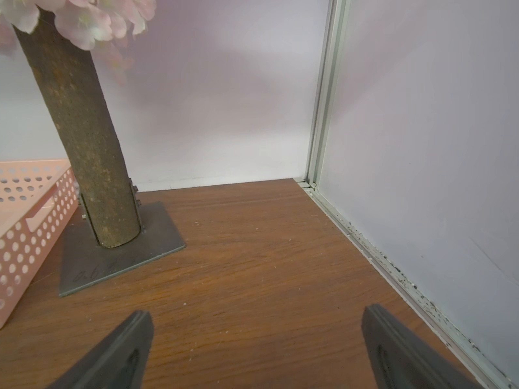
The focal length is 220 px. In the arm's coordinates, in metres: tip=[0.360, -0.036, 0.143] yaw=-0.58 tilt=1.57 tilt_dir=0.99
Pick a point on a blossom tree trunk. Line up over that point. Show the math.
Blossom tree trunk: pixel (87, 141)
Where the gripper would land: below the picture
Gap right in the picture ≈ -0.180 m
Gap up in the picture ≈ 0.178 m
Picture right, in the arm's axes = (cos(yaw), sin(yaw)) = (cos(-0.58), sin(-0.58)) = (0.836, -0.548)
Picture up, in the arm's axes = (-sin(yaw), cos(yaw)) = (0.548, 0.836)
Move = gap right · picture right + gap up · picture up = -0.180 · (0.836, -0.548) + 0.178 · (0.548, 0.836) = (-0.053, 0.247) m
Goal = tip + move = (0.360, -0.036) + (-0.053, 0.247) = (0.307, 0.211) m
Length of the move = √((-0.053)² + 0.247²) = 0.253 m
Lined up to begin with (within 0.02 m)? 0.253 ≥ 0.02, so no
